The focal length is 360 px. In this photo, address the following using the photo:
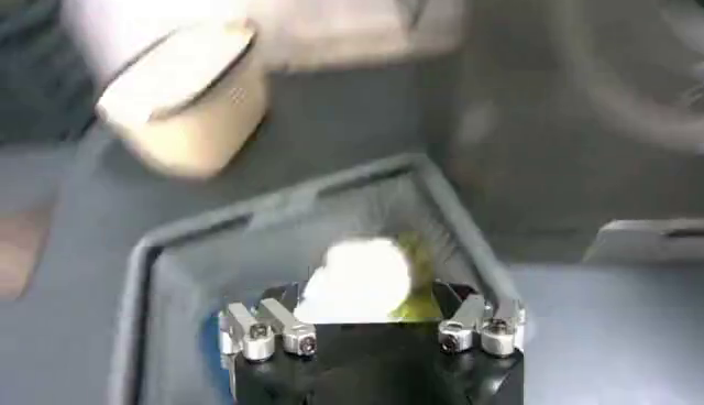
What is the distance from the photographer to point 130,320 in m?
0.434

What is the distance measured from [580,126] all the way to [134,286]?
56.5 cm

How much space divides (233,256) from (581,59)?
0.495 metres

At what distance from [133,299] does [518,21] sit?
1.736 ft

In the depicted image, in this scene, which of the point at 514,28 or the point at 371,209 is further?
the point at 371,209

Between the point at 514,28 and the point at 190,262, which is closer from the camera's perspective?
the point at 514,28

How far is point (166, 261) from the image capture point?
523 millimetres

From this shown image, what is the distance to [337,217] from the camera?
1.883 feet

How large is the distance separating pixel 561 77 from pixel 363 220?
0.324 metres

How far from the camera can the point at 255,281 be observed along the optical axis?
55.4 cm

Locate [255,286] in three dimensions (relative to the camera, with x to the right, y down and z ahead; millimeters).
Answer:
(-148, 121, 552)

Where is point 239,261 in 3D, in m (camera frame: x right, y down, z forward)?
(-0.174, 0.083, 0.554)

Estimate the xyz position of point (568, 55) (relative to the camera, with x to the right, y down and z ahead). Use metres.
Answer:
(0.199, -0.140, 0.333)

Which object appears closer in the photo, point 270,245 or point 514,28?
point 514,28

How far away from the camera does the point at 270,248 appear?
0.562 meters

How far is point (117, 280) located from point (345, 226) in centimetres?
42.3

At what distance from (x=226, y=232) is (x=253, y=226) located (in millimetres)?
42

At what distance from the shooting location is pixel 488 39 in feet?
1.142

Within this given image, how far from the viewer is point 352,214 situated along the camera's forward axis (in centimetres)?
57.5

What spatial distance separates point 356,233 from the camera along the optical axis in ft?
1.848

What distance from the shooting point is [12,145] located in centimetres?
105.0
